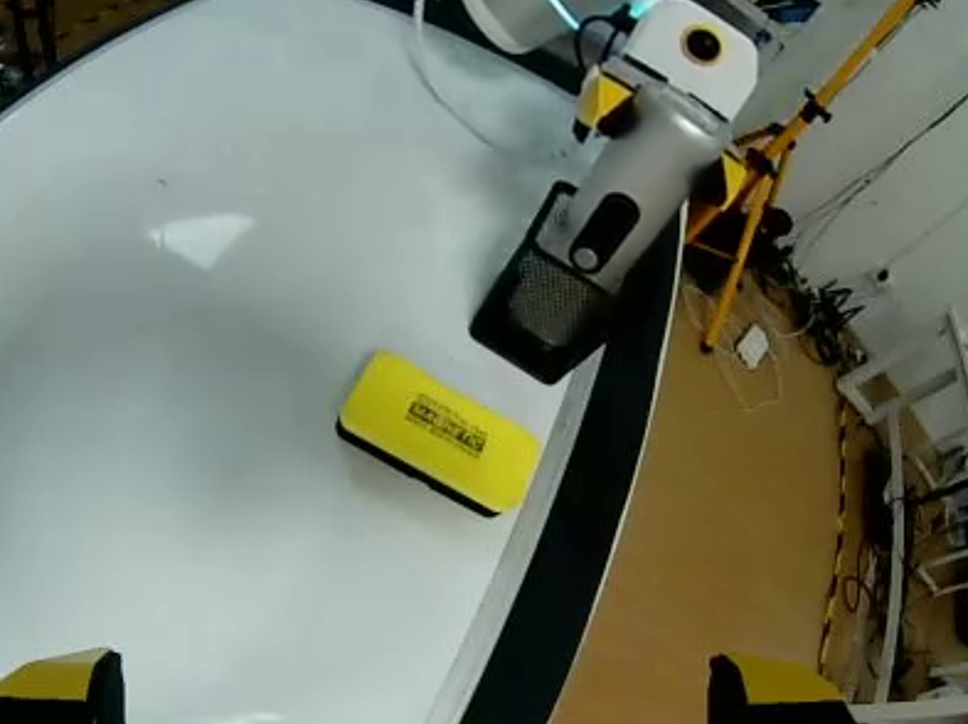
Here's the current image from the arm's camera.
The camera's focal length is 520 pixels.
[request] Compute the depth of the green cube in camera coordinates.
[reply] I can't tell, because I don't see any green cube.
[request] At which pixel can you see an eraser, and how far away, in cm?
[reply] column 439, row 429, 28.1 cm
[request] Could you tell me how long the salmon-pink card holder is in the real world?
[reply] The camera can't see the salmon-pink card holder from here.
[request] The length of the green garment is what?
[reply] I can't spot any green garment.
